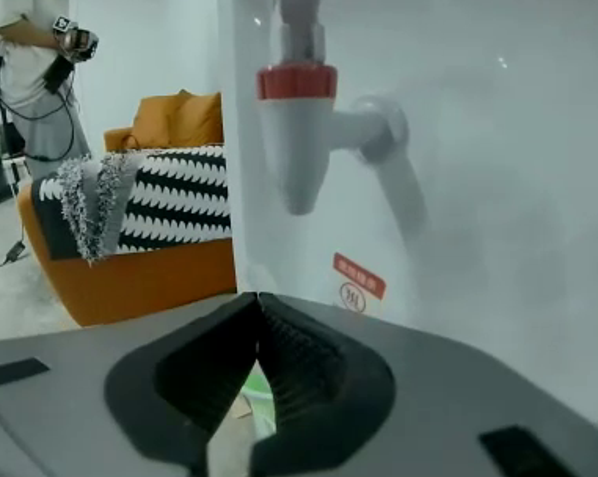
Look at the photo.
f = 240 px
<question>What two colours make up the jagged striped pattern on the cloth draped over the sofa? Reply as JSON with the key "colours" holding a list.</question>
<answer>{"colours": ["black", "white"]}</answer>
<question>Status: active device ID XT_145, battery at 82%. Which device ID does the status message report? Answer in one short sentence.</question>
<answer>The reported device ID is XT_145.</answer>
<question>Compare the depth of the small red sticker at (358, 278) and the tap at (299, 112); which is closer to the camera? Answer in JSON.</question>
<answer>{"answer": "tap"}</answer>
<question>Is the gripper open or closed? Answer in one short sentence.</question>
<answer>The gripper is closed, with its finger tips touching.</answer>
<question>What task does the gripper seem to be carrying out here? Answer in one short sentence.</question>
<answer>It seems to be approaching a water dispenser, perhaps to work its tap.</answer>
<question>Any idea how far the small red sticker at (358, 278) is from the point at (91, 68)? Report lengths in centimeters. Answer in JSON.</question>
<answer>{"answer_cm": 290.5}</answer>
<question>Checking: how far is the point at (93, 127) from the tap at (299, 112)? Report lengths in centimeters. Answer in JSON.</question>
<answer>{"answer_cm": 281.3}</answer>
